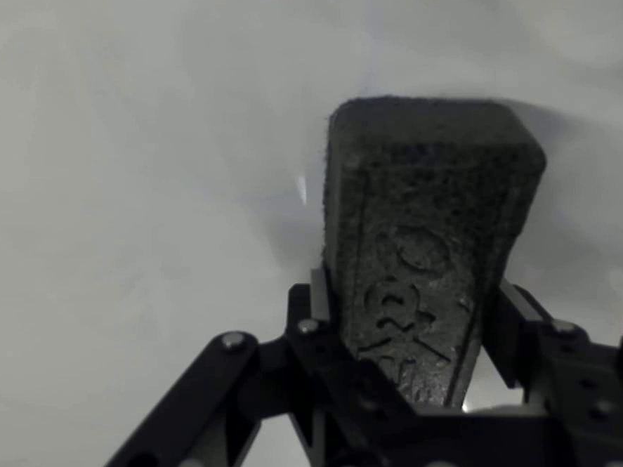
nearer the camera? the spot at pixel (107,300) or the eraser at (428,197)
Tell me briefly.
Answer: The eraser at (428,197) is closer to the camera.
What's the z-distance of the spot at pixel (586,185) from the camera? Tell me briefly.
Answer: 16.6 cm or so.
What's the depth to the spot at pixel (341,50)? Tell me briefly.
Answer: It's 14.3 cm away.
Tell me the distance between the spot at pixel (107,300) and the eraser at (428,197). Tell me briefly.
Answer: It's about 13.8 cm.
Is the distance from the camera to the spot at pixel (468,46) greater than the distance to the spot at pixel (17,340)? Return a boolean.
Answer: False
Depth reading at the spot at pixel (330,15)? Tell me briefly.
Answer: Estimated at 13.8 cm.
